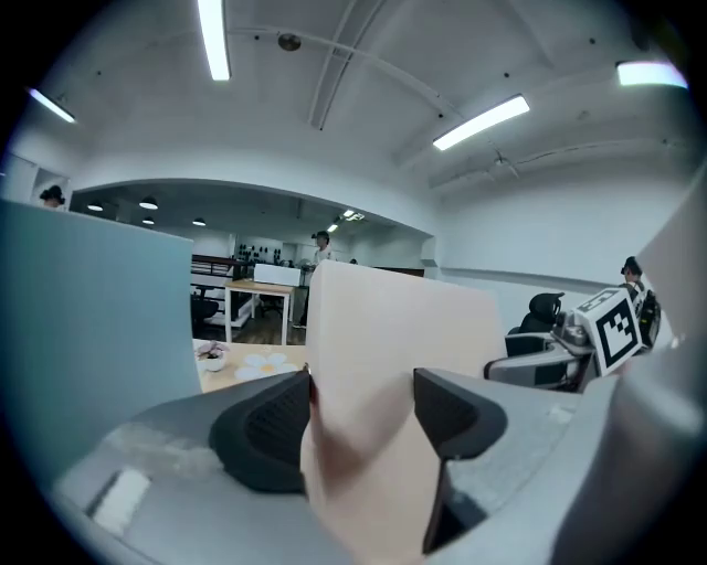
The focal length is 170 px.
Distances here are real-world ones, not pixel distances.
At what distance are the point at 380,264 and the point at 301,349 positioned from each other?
16.451 feet

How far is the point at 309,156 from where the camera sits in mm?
2127

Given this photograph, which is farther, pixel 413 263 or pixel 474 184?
pixel 413 263

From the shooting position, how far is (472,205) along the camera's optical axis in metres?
2.504

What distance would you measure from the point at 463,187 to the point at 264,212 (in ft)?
19.865

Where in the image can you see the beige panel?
[388,353]

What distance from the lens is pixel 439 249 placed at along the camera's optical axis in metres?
3.178

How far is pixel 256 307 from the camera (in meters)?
3.210

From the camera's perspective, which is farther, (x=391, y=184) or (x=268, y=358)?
(x=391, y=184)

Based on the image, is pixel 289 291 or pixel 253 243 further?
pixel 253 243

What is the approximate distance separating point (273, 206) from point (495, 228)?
21.274 ft

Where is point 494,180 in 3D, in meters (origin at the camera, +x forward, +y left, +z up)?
(1.955, -2.155, 1.720)

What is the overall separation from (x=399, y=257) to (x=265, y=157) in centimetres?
380.4

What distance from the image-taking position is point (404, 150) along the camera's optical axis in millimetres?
2417

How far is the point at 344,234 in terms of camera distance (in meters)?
6.364

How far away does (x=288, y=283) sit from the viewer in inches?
85.75

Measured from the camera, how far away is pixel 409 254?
4188 mm

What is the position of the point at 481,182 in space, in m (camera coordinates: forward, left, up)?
(2.294, -2.170, 1.880)
